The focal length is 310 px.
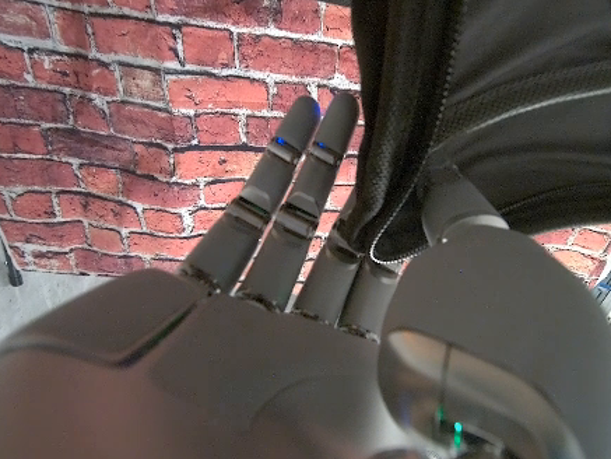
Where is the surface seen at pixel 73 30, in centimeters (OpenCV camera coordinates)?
(-43.0, -34.6, 66.7)

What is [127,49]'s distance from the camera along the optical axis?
636 millimetres

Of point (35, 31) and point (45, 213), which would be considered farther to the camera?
point (45, 213)

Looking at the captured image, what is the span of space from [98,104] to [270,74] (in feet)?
1.170

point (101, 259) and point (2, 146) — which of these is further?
point (101, 259)

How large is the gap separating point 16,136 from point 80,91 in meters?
0.178

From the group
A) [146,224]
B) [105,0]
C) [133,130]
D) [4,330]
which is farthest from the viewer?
[4,330]

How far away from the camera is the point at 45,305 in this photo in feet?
3.439

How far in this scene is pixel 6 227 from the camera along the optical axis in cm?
83.8

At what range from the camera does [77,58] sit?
0.685 metres

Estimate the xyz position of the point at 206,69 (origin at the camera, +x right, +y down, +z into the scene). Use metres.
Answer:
(-0.182, -0.279, 0.631)

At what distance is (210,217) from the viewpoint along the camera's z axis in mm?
799

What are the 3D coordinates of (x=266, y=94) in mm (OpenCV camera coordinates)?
(-75, -257, 669)

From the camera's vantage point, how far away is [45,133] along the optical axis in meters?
0.756

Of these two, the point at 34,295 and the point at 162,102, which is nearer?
the point at 162,102

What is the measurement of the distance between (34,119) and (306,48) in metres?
0.590

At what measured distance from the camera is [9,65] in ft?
2.303

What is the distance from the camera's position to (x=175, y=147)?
69.9cm

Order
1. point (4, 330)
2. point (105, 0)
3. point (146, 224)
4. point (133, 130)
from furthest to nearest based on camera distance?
point (4, 330) → point (146, 224) → point (133, 130) → point (105, 0)

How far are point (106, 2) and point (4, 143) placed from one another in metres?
0.378

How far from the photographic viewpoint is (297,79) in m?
0.657

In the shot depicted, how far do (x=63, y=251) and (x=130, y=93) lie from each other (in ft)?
1.432

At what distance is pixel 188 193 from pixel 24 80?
356 millimetres
